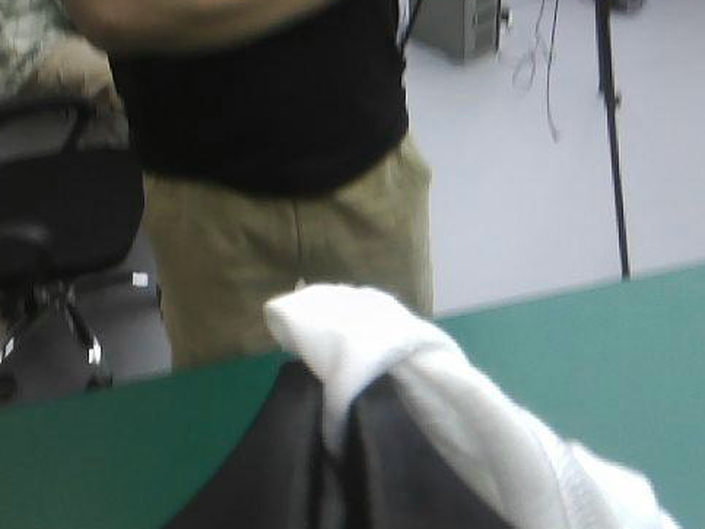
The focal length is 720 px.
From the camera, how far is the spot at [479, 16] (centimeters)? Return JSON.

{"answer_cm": 262.4}

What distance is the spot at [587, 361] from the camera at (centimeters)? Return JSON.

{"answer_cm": 71.1}

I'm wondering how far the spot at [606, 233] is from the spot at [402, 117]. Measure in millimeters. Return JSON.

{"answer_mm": 1268}

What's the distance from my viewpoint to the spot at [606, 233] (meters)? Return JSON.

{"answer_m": 2.018}

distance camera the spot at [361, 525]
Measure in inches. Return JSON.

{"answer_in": 3.5}

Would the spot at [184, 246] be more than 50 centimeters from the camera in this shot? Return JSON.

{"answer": true}

